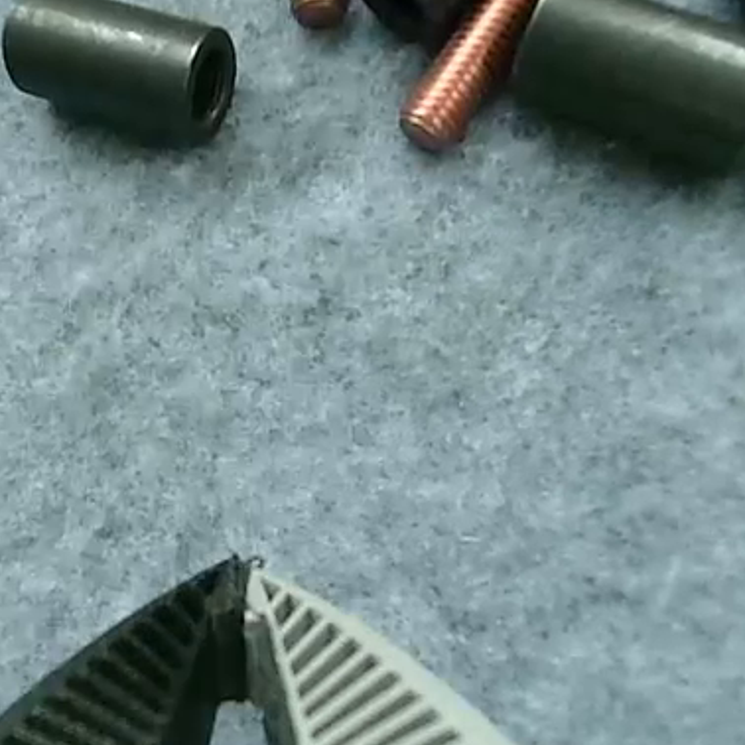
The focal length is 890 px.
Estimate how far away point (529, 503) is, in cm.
13.6
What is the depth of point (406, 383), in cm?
14.1
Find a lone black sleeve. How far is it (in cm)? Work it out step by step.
Position in the image: (121, 58)
Edges: (2, 38), (231, 97)
Size in pixels = sqrt((231 - 2)**2 + (97 - 38)**2) = 236 px
True size ~ 3.8 cm
Depth = focal length * true size / size in pixels = 890 * 3.8 / 236 = 14.3 cm
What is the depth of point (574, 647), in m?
0.133
